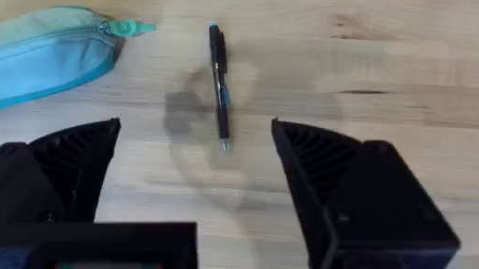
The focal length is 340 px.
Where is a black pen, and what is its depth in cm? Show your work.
Pixel: (216, 35)
Edges: (216, 24), (225, 151)
Size in pixels = √((225 − 216)² + (151 − 24)²) = 127 px
Real size ≈ 14.6 cm
Depth = focal length × real size / size in pixels = 340 × 14.6 / 127 = 39.1 cm
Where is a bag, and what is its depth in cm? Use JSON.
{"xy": [41, 54], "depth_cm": 31.5}
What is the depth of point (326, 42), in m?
0.380
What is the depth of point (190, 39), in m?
0.389
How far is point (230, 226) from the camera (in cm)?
40.3
